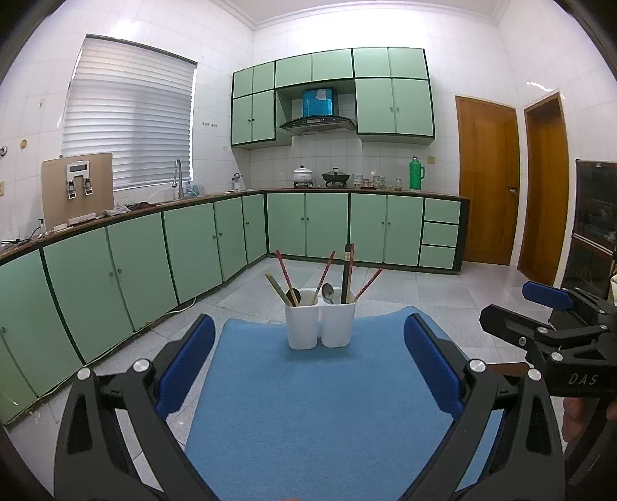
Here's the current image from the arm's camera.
* **d_depth(the white two-compartment holder located at (320, 324), the blue mat located at (309, 405)):** 0.15 meters
* **camera range to the spot at pixel (390, 348):** 0.49 meters
* **more distant of the spot at pixel (145, 85) / the spot at pixel (306, 82):** the spot at pixel (306, 82)
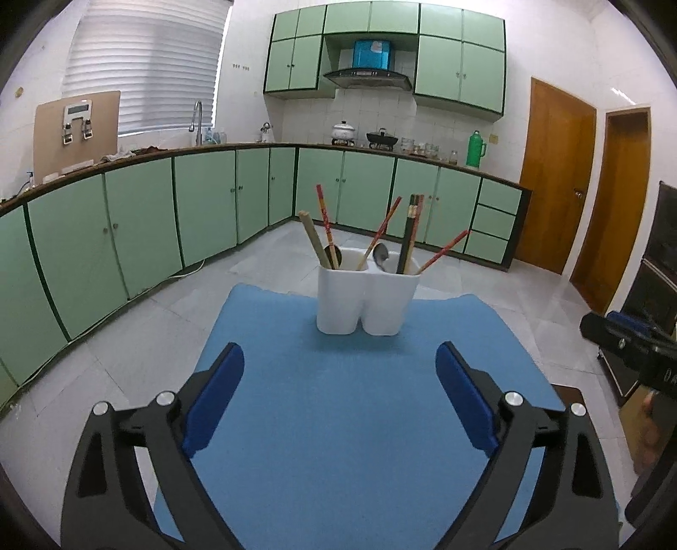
* **camera range to the dark spoon located at (338, 254):** 0.40 meters
* **more distant of the blue mat located at (339, 423) / the spot at pixel (203, 295):** the spot at pixel (203, 295)
